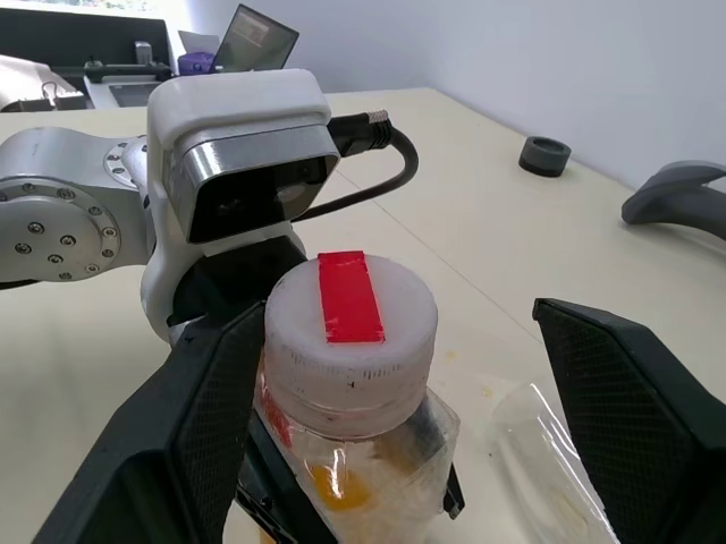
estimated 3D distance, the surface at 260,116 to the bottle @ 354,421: 79 millimeters
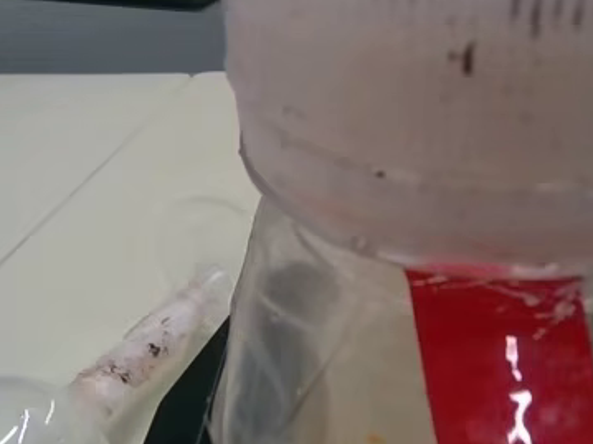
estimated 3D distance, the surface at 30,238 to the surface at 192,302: 170 millimeters
